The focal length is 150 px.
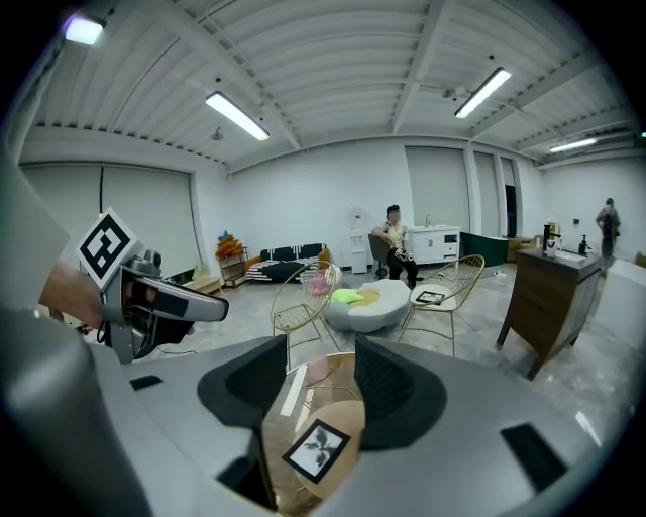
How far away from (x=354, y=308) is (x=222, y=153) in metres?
3.709

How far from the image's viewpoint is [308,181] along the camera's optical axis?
2.873 metres

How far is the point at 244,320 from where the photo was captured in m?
1.693

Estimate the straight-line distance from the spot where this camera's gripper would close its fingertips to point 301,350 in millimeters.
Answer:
1244

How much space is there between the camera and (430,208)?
8.692 feet

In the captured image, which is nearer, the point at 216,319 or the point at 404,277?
the point at 216,319

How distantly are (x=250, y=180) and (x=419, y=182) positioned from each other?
3.650 metres

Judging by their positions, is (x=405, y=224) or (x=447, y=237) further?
(x=405, y=224)

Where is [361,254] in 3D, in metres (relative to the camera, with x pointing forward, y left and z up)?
(2.803, -0.749, 0.163)

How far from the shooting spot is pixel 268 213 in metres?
3.182

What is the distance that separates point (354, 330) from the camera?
118.8 cm

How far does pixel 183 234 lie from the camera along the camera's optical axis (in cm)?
224.2

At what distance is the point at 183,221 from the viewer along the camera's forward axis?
2.228 m

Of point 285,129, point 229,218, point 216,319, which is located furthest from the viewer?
point 229,218

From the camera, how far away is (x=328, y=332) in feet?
4.363

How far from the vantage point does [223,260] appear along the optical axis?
290.4 cm

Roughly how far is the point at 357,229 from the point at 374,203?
2.096ft

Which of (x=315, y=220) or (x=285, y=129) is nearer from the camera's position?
(x=285, y=129)

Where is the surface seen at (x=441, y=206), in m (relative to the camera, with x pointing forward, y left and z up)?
(2.594, -2.492, 1.193)

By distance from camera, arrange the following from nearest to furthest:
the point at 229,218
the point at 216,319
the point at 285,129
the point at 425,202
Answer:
the point at 216,319 < the point at 285,129 < the point at 425,202 < the point at 229,218

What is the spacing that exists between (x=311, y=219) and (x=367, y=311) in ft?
7.870

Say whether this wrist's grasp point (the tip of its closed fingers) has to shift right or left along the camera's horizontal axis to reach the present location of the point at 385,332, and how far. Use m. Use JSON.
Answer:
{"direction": "right", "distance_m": 0.565}

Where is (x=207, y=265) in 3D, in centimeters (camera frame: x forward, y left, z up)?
(262.6, 227.6, -2.6)

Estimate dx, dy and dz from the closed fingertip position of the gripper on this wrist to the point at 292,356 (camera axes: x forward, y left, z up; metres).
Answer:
(0.980, 0.227, -0.683)

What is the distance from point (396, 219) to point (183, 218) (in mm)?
3629

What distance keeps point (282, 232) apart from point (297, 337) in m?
2.432

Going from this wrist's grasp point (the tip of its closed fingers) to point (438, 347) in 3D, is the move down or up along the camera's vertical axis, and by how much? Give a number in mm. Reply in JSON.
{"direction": "down", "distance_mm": 586}
